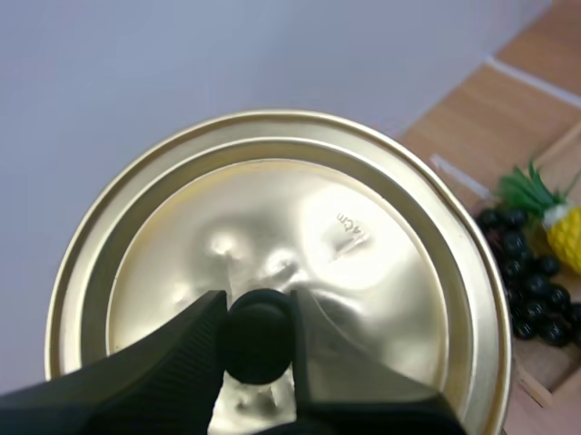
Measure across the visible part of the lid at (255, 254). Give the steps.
True size ≈ 17.0 cm
Endpoints: (77, 231), (500, 287)
Apparent size = √((500 - 77)² + (287 - 231)²) = 427 px
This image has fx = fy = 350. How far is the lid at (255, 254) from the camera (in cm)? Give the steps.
Distance = focal length · true size / apparent size = 350 · 17.0 / 427 = 13.9 cm
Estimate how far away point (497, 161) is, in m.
0.378
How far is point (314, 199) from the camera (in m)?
0.150
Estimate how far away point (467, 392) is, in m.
0.128
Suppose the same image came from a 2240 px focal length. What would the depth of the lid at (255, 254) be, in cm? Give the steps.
Distance = focal length · true size / apparent size = 2240 · 17.0 / 427 = 89.2 cm
